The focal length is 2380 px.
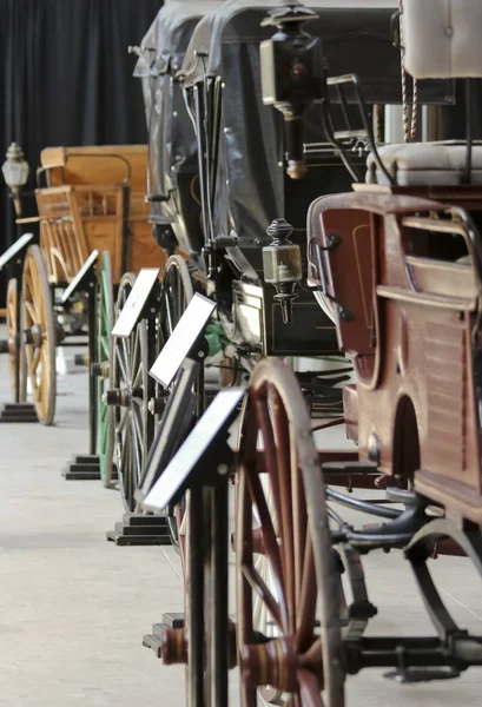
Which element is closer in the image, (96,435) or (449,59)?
(449,59)

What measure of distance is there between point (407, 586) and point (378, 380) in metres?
3.11

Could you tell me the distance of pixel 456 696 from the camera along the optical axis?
18.6ft

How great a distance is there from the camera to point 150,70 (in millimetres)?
12452

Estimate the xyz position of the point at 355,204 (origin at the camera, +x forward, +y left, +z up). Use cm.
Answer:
(452, -22, 28)

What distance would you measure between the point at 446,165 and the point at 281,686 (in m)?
1.51

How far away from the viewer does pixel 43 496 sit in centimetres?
989

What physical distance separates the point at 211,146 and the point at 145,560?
215 centimetres

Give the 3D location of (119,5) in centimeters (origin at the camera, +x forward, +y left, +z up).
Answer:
(2438, 124, 356)

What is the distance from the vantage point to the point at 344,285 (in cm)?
485

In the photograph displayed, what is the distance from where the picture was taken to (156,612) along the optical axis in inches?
272

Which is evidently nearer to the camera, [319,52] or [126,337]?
[319,52]

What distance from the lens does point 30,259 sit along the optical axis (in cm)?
1258

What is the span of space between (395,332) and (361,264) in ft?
2.16

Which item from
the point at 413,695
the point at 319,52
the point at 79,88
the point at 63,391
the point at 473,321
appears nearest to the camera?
the point at 473,321

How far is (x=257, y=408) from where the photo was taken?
4.17m

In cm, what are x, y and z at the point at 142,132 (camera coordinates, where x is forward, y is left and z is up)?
(2454, 102, 228)

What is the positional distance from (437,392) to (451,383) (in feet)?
0.31

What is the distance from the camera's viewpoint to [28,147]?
24.3m

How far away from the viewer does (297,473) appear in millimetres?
3813

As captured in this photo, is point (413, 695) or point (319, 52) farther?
point (413, 695)

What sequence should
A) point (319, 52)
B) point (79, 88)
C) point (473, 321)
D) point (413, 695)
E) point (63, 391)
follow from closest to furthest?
point (473, 321), point (319, 52), point (413, 695), point (63, 391), point (79, 88)

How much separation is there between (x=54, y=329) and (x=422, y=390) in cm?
805
